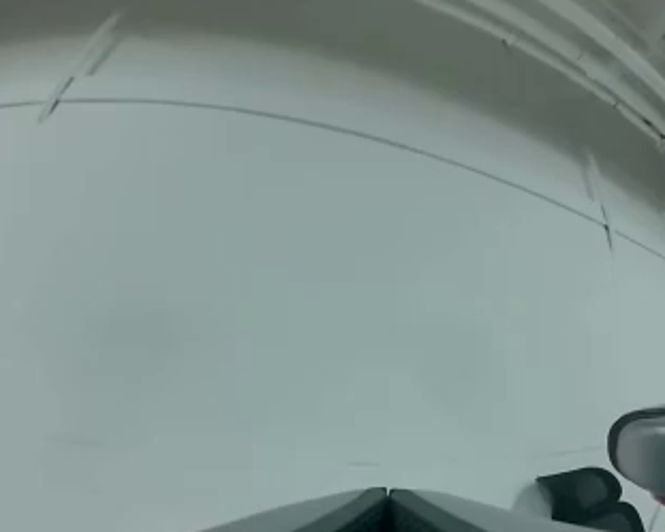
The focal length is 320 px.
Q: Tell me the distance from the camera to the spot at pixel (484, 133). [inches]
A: 57.6 inches
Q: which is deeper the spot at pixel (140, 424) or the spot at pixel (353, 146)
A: The spot at pixel (353, 146)
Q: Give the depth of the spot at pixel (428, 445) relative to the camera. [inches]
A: 29.9 inches
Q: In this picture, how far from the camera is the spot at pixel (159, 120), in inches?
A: 41.6 inches
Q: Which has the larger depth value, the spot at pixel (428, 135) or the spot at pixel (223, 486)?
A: The spot at pixel (428, 135)
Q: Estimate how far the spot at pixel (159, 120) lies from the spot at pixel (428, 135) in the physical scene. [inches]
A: 39.3 inches
